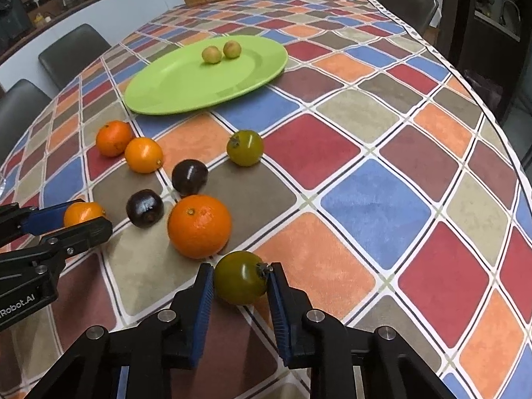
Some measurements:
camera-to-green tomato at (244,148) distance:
0.173 m.
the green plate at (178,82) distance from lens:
0.289 m.
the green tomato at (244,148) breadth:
0.028 m.
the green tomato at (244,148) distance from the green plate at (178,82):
0.189 m.
